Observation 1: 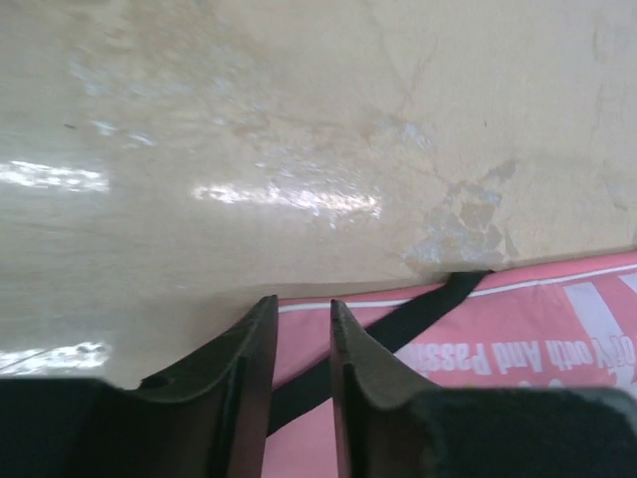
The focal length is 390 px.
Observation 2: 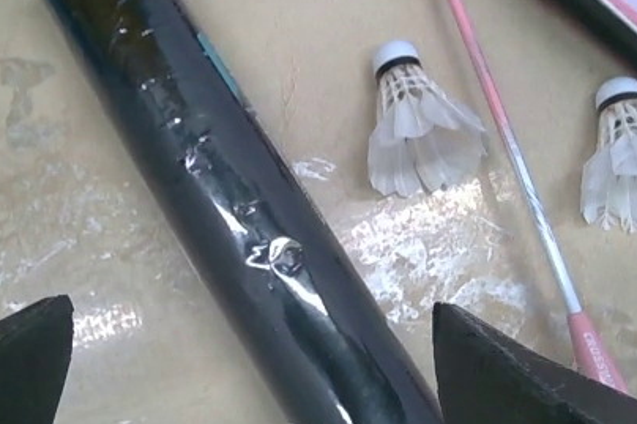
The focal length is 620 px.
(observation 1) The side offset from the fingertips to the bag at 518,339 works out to 13 cm right.
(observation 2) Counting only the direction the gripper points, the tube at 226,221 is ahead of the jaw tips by 10 cm.
